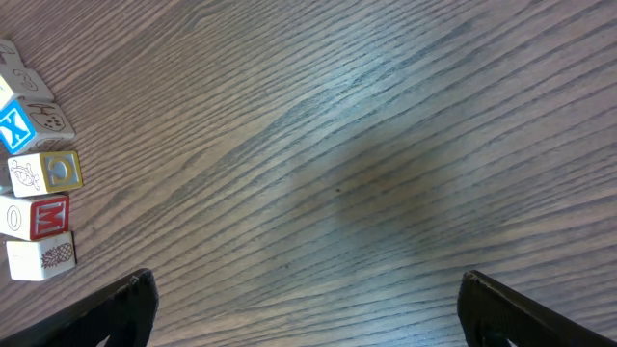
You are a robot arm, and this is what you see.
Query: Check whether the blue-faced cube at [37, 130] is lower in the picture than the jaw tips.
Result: No.
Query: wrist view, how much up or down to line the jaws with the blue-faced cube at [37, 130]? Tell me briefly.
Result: You need 0.007 m up.
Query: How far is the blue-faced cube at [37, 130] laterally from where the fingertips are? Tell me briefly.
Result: Should be 0.191 m to the left.
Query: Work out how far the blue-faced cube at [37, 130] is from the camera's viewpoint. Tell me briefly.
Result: I'd estimate 0.219 m.
